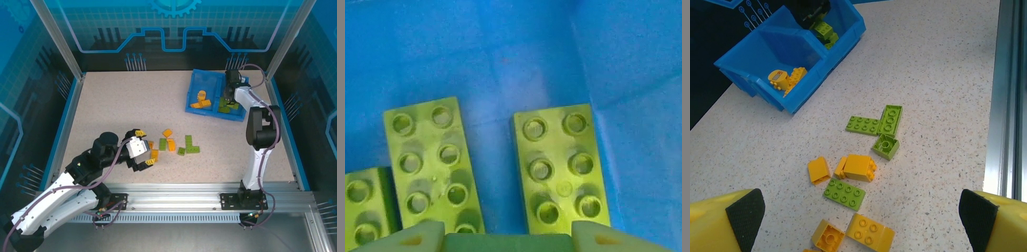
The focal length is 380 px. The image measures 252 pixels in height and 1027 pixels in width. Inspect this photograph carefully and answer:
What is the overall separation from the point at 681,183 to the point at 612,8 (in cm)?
6.4

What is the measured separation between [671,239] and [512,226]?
63mm

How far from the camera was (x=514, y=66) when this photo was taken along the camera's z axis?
6.69 inches

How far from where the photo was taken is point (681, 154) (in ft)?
0.367

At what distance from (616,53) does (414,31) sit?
0.295 feet

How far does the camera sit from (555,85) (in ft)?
0.559

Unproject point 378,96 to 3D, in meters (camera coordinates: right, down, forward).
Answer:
(-0.060, -0.013, 0.163)

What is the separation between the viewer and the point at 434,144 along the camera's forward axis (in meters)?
0.149

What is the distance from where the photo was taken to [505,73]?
0.169 metres

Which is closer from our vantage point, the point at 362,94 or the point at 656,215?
the point at 656,215

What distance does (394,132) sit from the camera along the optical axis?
14.6 cm

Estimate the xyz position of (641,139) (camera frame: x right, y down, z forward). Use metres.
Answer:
(0.045, 0.005, 0.134)

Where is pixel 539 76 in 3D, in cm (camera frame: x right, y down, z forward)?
(1.2, -2.3, 17.0)

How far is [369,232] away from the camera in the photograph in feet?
0.450

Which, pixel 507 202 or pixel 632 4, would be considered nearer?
pixel 632 4

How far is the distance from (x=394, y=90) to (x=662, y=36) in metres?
0.112

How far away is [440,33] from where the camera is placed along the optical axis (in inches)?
6.62

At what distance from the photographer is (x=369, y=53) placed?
6.47 inches

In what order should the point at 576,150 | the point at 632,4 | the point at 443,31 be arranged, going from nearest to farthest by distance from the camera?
the point at 632,4
the point at 576,150
the point at 443,31

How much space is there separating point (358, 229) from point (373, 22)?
0.090 metres

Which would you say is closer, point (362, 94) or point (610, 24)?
point (610, 24)

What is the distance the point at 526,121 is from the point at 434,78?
5.0 cm

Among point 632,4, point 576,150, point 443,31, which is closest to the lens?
point 632,4
